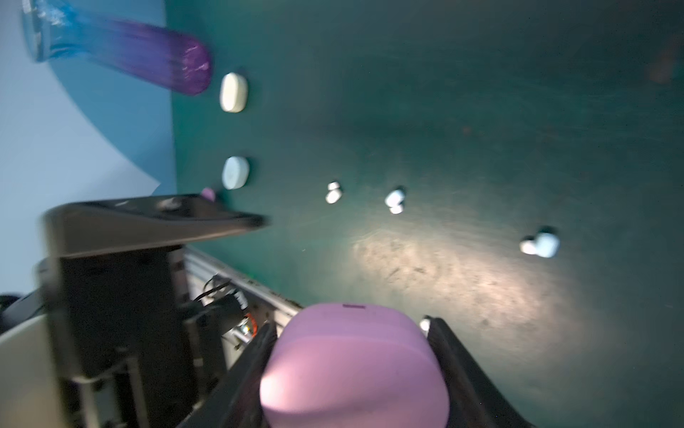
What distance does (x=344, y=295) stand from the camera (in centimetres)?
37.1

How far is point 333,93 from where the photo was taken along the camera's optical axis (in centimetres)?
33.8

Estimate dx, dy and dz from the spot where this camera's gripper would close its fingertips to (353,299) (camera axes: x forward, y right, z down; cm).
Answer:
(26.8, 1.2, 8.8)

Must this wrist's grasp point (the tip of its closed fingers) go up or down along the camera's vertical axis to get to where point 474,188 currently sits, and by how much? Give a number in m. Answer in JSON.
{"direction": "up", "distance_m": 0.063}

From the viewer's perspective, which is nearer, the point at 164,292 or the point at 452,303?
the point at 164,292

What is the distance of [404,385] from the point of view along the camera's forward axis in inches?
2.79

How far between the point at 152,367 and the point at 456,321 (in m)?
0.289

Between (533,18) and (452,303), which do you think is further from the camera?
(452,303)

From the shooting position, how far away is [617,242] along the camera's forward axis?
0.673ft

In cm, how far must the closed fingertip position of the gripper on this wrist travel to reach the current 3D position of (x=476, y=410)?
4.3

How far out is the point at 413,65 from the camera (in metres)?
0.276

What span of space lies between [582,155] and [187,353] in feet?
1.091

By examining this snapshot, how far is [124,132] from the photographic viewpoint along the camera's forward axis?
1.746 feet

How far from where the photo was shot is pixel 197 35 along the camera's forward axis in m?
0.497

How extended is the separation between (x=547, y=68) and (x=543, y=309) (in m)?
0.214

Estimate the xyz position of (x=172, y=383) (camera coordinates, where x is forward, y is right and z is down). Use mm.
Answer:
(134, -95, 96)

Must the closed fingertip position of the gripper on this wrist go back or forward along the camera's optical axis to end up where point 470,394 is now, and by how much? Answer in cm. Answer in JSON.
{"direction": "back", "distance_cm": 2.5}

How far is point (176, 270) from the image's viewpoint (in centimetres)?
14.2

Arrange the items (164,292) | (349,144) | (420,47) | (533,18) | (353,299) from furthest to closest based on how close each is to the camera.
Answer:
(353,299)
(349,144)
(420,47)
(533,18)
(164,292)

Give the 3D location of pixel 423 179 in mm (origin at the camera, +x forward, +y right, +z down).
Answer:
(286, 96, -23)

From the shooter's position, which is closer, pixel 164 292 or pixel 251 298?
pixel 164 292

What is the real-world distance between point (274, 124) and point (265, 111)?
1.20 inches

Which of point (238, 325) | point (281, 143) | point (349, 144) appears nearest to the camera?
point (349, 144)

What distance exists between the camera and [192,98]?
535 millimetres

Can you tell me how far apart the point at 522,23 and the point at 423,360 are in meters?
0.285

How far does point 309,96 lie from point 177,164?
0.444 m

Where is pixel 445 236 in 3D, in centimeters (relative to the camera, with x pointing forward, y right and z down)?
(28.0, 12.0, 4.0)
